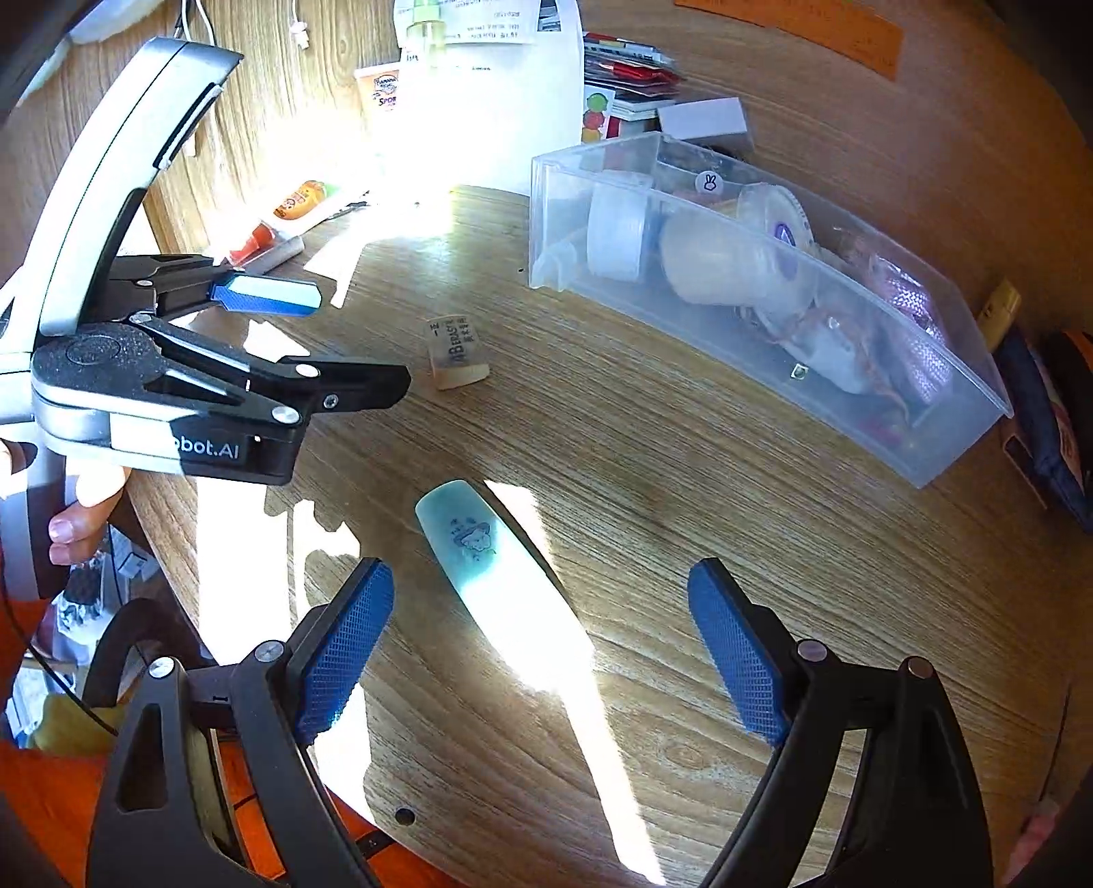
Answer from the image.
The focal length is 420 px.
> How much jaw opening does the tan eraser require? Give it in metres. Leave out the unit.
0.024
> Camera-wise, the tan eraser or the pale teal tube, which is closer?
pale teal tube
